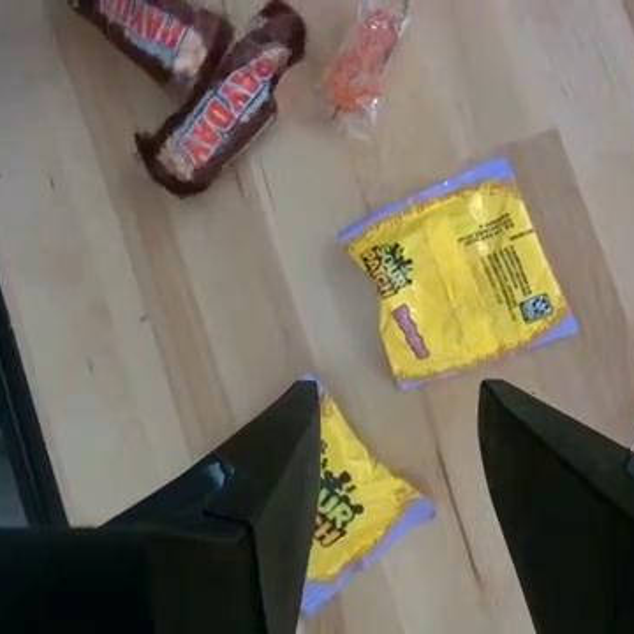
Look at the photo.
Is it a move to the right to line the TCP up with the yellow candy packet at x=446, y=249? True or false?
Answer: true
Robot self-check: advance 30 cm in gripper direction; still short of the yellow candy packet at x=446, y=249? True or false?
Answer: false
